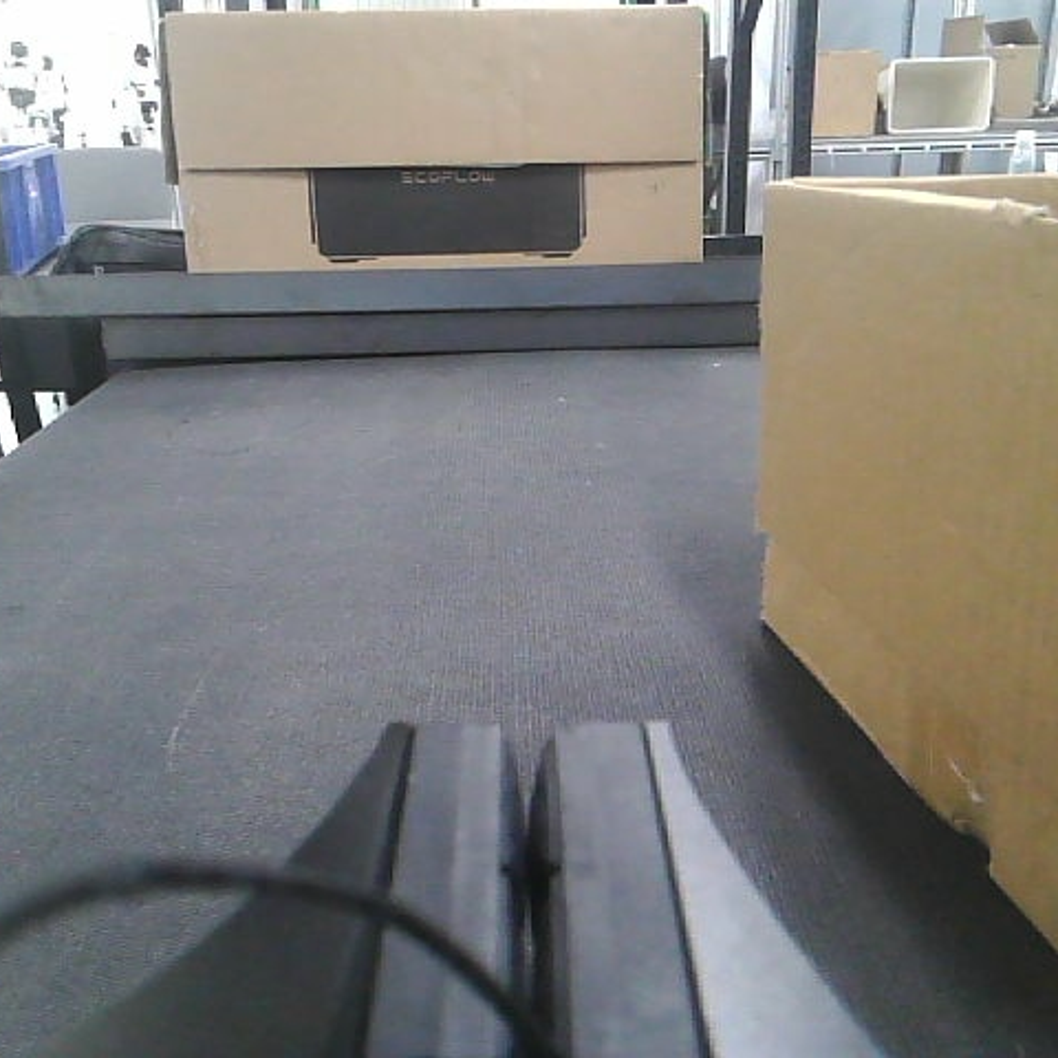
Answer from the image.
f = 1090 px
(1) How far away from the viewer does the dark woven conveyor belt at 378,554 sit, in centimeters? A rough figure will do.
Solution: 60 centimeters
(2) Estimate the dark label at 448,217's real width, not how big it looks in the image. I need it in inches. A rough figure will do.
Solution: 3 inches
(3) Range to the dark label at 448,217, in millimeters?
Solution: 1044 millimeters
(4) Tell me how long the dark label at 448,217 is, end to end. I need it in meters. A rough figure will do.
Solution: 0.26 meters
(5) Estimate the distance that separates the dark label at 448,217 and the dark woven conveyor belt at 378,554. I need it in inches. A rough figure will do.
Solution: 21 inches
